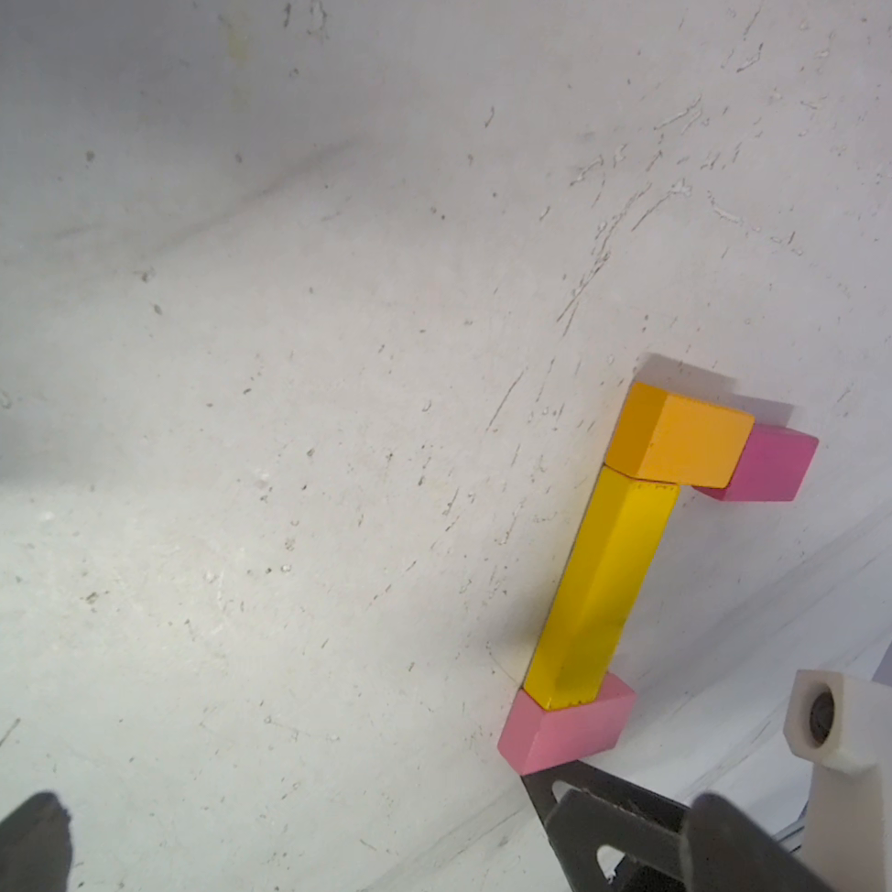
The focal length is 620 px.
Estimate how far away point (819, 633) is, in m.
0.406
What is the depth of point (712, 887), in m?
0.089
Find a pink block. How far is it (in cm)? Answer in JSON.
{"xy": [559, 736], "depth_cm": 24.9}
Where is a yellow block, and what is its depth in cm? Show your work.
Location: (632, 504)
Endpoints: (556, 709), (640, 480)
Size in pixels = √((640 - 556)² + (709 - 480)²) = 244 px
True size ≈ 9.0 cm
Distance from the camera = focal length × true size / size in pixels = 620 × 9.0 / 244 = 22.9 cm
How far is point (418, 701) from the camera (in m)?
0.220
